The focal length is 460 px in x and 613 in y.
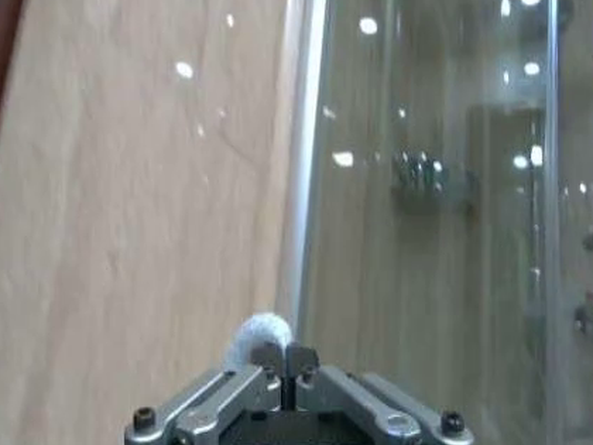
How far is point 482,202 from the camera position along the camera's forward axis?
0.67 metres

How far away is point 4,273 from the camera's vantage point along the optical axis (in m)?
0.34

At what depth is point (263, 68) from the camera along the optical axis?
0.68 m

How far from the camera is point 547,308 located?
1.989 ft

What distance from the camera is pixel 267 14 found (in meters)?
0.69

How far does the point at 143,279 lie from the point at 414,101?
47.7 cm

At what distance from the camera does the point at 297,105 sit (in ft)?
2.57

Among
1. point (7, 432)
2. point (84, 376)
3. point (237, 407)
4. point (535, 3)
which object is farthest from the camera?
point (535, 3)

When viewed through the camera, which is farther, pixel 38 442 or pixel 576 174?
pixel 576 174

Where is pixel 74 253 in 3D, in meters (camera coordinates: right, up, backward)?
(-0.198, -0.021, -0.394)

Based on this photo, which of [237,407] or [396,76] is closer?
[237,407]

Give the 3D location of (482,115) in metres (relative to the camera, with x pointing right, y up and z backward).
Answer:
(0.269, 0.118, -0.694)

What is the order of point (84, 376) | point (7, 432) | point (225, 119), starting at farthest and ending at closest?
point (225, 119) > point (84, 376) > point (7, 432)

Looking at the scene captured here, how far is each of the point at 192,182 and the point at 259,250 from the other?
6.55 inches

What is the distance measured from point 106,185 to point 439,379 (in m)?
0.46

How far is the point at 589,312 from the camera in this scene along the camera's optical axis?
23.26 inches

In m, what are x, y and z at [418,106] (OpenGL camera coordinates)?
(0.189, 0.136, -0.737)

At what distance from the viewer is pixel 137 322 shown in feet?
1.51

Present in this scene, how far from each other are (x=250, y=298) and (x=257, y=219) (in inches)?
3.42

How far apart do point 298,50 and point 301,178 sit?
170 millimetres

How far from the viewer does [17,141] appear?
35.0cm

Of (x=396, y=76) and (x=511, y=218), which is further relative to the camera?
(x=396, y=76)

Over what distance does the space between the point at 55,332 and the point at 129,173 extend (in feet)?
0.45
